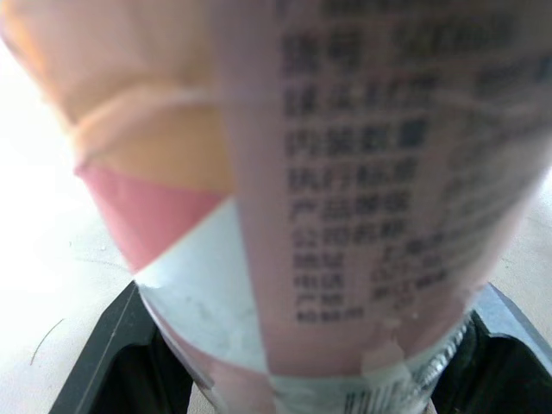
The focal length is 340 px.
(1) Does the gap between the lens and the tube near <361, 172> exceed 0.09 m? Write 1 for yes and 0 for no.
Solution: 0
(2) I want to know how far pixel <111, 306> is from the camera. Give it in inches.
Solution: Approximately 2.6 in
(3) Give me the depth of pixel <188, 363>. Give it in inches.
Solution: Approximately 2.4 in
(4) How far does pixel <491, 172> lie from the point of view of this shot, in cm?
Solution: Approximately 4.9 cm
